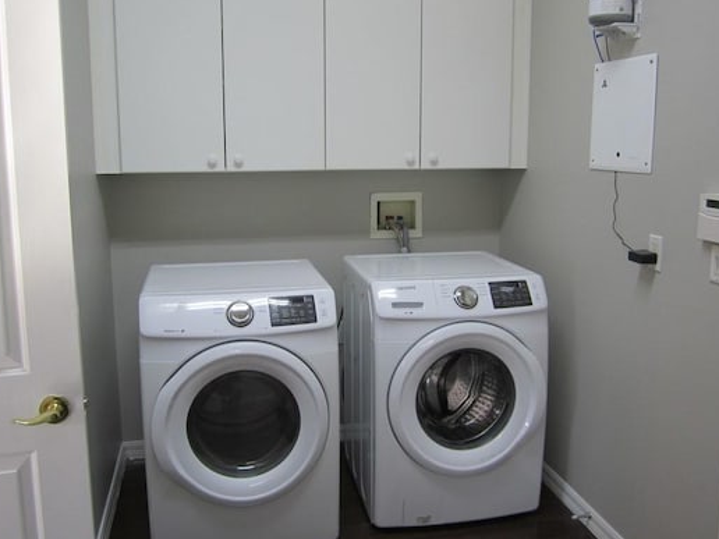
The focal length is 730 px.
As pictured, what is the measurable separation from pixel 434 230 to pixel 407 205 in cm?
17

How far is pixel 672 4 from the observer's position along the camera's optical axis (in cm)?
207

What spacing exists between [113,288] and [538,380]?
1.75m

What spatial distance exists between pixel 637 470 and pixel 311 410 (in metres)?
1.07

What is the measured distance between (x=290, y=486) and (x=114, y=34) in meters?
1.69

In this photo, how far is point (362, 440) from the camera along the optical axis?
2719mm

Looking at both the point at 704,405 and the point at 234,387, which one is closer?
the point at 704,405

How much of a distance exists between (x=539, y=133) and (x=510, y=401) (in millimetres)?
1074

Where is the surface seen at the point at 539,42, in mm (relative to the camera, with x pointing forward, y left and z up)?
(2830, -706, 889)

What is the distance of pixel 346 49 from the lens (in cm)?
276

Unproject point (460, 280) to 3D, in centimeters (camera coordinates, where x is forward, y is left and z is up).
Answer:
(252, -35, -4)

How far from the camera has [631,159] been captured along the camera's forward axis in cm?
227

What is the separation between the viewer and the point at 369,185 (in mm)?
3187

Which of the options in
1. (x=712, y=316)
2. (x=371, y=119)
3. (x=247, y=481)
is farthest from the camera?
(x=371, y=119)

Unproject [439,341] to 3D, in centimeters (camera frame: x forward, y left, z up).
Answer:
(243, -27, -24)

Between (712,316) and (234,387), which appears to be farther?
(234,387)

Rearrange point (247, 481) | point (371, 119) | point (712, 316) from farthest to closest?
point (371, 119) → point (247, 481) → point (712, 316)

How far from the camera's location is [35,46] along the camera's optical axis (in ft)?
4.38

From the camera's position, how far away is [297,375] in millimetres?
2319

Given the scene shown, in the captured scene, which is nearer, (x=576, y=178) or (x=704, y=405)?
(x=704, y=405)

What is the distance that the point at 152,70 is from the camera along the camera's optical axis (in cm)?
261

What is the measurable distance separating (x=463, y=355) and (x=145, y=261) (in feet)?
4.52

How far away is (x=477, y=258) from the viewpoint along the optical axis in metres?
2.97
